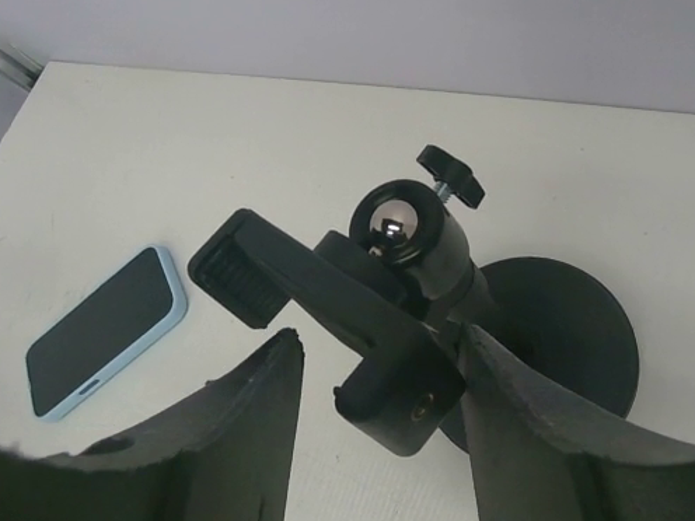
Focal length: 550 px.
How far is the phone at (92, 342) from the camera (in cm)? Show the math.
Actual size: about 15.0 cm
Endpoints: (31, 393), (176, 273)
Apparent size = sqrt((176 - 31)^2 + (393 - 273)^2) = 188 px
Depth = focal length * actual size / apparent size = 550 * 15.0 / 188 = 43.9 cm
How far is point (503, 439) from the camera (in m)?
0.09
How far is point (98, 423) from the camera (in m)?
0.40
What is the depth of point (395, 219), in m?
0.14
